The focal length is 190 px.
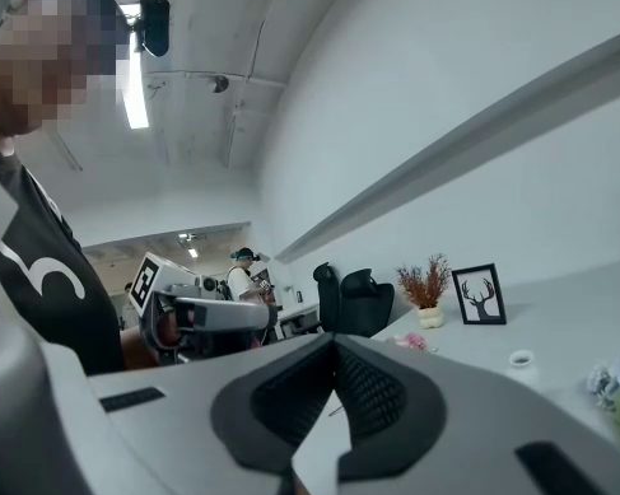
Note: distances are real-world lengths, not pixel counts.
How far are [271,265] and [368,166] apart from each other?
2.208 meters

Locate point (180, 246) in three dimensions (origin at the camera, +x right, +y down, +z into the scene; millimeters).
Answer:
(-3103, -21, 4258)

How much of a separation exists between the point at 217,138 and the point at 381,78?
244.2cm

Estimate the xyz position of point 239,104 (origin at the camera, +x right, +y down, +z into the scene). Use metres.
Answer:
(-0.796, -1.512, 1.761)

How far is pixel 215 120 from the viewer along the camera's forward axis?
2.113 m

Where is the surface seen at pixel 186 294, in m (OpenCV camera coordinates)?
(-0.138, 0.052, 0.198)

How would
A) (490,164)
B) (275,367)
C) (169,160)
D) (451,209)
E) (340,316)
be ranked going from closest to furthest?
(275,367) → (490,164) → (451,209) → (340,316) → (169,160)

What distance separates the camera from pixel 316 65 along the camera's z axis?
1.230 meters

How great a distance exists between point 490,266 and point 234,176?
331.8cm

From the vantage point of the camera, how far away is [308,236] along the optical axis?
1.929 metres

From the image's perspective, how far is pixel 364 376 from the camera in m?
0.079

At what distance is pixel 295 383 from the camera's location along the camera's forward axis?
0.266 feet

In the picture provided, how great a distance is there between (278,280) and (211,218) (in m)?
1.320

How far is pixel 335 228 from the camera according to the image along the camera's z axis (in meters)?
1.651

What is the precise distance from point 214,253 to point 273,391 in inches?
197.69

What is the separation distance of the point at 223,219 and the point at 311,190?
171.0 cm

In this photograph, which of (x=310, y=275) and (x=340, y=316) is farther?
(x=310, y=275)

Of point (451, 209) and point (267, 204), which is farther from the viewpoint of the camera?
point (267, 204)

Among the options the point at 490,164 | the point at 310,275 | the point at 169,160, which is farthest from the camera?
the point at 169,160

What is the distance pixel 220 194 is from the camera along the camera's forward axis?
280.6cm

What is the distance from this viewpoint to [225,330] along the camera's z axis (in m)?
0.155

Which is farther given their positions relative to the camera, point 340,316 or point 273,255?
point 273,255

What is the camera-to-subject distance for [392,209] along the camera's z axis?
1.100 metres
